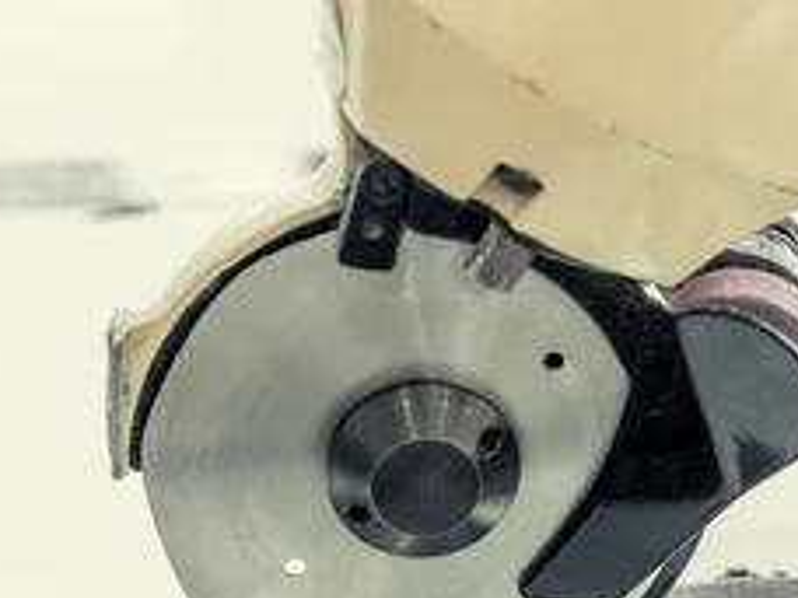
the circular cutting blade depth value (centimetres) ... 74.6
the blade center hub breadth (centimetres) ... 3.5
the blade center hub distance from viewpoint (centimetres) ... 73.9
